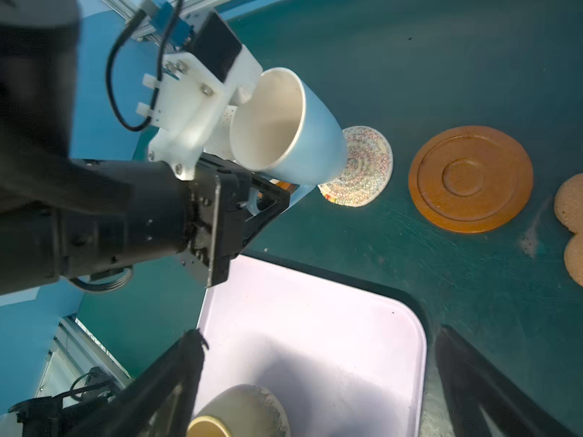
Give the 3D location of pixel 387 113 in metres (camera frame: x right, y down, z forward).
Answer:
(0.127, -0.131, 0.308)

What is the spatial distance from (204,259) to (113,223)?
46mm

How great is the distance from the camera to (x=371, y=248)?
0.286 meters

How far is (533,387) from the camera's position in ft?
0.632

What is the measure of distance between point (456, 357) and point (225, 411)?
24.5cm

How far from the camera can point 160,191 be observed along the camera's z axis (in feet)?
0.447

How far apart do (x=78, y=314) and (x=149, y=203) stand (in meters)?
0.671

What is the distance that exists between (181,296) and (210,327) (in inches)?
3.57

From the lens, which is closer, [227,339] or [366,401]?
[366,401]

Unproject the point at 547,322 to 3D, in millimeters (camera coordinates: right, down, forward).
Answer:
(216, 82, 194)

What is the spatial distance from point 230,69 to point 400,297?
250 mm

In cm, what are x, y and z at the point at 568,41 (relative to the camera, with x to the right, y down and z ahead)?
(28.2, -16.8, 21.4)

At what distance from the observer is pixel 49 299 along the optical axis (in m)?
0.634

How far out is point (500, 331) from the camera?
20.9 centimetres

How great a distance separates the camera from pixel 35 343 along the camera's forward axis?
2.074ft

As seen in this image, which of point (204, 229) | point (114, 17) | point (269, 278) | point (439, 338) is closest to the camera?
point (439, 338)

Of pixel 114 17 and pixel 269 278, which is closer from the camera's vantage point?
pixel 269 278

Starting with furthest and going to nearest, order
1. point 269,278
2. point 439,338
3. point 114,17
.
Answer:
point 114,17, point 269,278, point 439,338

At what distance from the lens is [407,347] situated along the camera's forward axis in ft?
0.804

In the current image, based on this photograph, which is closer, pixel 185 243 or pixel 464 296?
pixel 185 243

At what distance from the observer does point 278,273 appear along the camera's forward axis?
34.7 centimetres

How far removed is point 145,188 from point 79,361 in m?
0.637

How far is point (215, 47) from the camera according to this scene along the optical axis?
139mm
